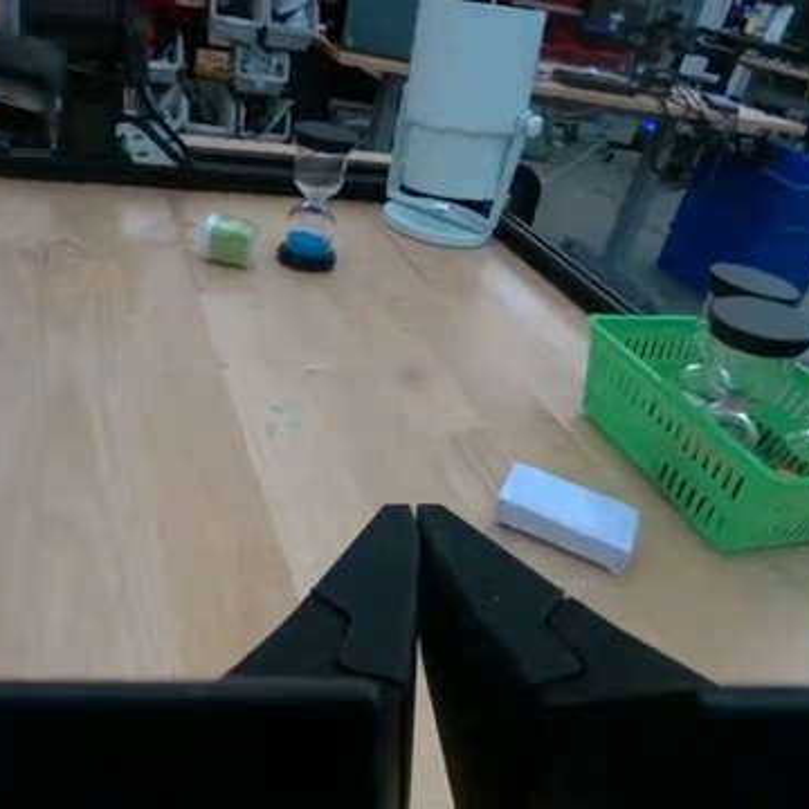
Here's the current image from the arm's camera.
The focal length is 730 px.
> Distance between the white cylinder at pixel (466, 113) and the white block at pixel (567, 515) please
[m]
Around 0.388 m.
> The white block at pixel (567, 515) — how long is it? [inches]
Around 2.4 in.
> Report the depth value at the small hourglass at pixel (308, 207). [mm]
Around 542 mm.
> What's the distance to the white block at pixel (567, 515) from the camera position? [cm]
Around 32.8 cm.
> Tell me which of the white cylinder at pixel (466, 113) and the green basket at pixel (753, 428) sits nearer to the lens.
The green basket.
